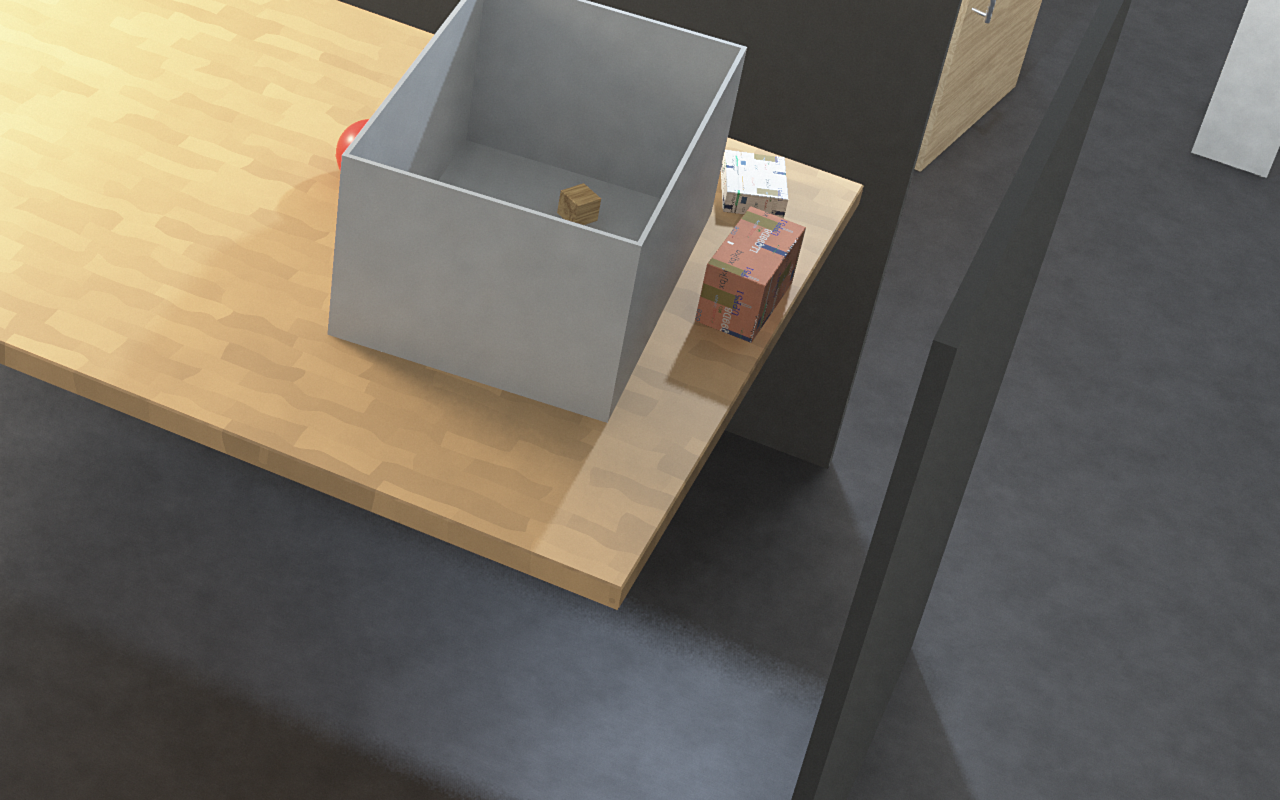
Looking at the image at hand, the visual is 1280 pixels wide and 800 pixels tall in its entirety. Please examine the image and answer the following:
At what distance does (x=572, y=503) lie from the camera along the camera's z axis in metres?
2.086

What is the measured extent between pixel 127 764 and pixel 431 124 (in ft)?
2.879

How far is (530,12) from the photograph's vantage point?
7.845 feet

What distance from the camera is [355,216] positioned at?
2.118m

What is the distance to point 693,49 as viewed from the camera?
7.743 feet

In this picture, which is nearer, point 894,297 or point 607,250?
point 607,250

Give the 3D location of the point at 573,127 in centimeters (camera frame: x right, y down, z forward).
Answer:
(-7.5, -30.6, 246.4)

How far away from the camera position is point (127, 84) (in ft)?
8.208

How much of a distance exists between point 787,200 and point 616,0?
568 mm

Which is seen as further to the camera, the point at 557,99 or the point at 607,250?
the point at 557,99

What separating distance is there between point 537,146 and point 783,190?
0.284m

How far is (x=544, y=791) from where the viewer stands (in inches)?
106.17

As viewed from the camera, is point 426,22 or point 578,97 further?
point 426,22

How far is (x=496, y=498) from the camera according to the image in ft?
6.806

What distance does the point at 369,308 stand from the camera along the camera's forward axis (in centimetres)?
218.3

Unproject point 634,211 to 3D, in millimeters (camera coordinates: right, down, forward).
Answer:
(-6, -211, 2460)

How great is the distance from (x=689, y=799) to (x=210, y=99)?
1.028 metres

